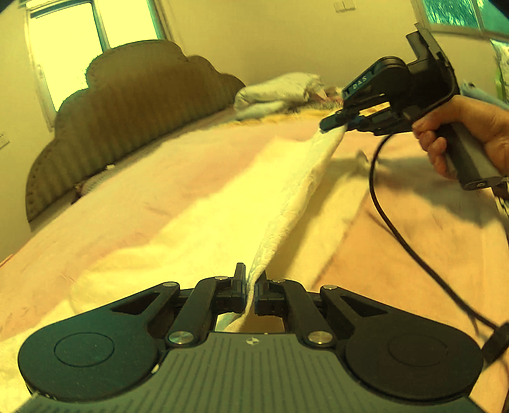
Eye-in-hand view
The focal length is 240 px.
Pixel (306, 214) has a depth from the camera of 0.228 m.
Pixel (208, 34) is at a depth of 1.715 m.
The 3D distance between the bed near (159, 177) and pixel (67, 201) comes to 1.157 m.
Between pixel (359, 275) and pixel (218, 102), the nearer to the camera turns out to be pixel (359, 275).
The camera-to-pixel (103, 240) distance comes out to 0.311 m.
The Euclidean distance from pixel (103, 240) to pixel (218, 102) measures 1.921 m.
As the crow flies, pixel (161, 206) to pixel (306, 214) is 0.228 m.
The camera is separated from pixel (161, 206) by 0.347 m.
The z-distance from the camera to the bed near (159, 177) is 0.490 m.
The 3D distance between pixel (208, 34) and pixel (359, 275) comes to 2.371 m.
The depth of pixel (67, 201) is 1.149 m.
